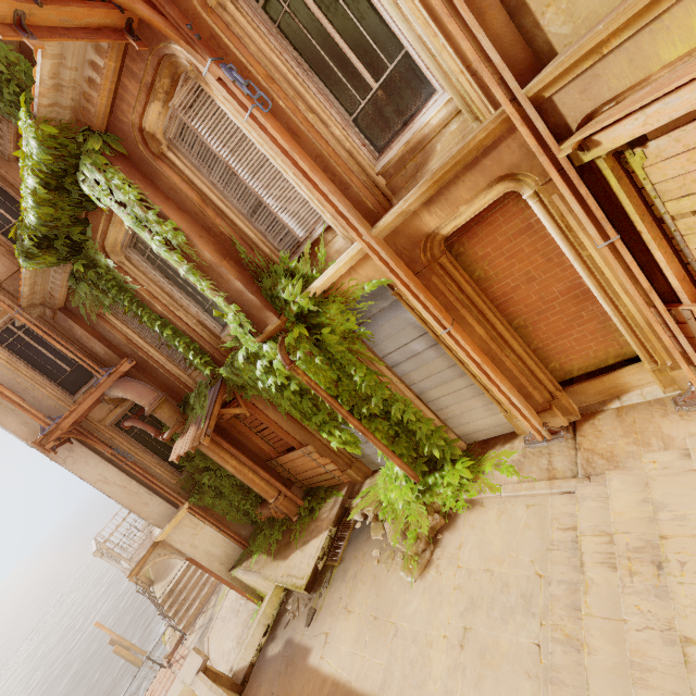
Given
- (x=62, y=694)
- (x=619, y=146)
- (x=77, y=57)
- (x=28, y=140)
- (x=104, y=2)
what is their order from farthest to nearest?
(x=62, y=694), (x=28, y=140), (x=77, y=57), (x=104, y=2), (x=619, y=146)

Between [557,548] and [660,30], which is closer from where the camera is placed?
[660,30]

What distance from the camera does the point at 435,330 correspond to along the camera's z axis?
575 centimetres

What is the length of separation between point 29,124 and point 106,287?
137 inches

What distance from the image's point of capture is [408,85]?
4199 mm

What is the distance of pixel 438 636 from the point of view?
512 centimetres

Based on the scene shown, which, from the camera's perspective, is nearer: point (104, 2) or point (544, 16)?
point (544, 16)

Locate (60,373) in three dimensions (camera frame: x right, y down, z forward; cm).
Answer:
(-837, 74, 1012)

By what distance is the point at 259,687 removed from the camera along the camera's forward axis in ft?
22.7

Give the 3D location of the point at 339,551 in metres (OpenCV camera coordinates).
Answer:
(-0.19, 4.71, 8.03)

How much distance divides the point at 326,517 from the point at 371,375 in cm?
475

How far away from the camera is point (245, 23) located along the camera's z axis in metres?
4.10

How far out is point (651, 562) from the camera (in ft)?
11.6

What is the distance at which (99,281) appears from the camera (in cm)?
759

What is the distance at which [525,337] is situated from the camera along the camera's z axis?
5684 mm

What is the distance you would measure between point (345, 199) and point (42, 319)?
1001 cm

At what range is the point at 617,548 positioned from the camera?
12.6 ft

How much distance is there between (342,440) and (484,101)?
21.7 feet

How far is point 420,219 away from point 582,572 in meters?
4.74

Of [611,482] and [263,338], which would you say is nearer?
[611,482]

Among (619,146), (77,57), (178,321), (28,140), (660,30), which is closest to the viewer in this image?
(660,30)

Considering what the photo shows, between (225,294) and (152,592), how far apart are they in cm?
1891

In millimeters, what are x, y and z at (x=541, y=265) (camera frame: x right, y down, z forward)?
(2730, -1161, 4922)
